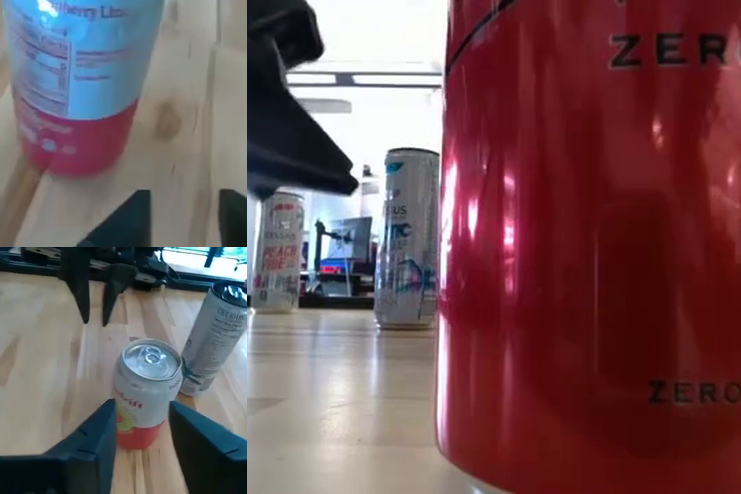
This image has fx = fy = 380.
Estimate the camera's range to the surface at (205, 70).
294mm
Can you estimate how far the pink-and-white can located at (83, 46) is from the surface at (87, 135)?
55mm
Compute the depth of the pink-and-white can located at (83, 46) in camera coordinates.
144mm
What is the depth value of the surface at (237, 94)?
283mm
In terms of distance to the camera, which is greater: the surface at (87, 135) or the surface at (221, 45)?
The surface at (221, 45)
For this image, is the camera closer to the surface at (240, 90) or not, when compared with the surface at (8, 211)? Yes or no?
No
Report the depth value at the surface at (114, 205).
211mm
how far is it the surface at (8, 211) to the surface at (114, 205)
56mm
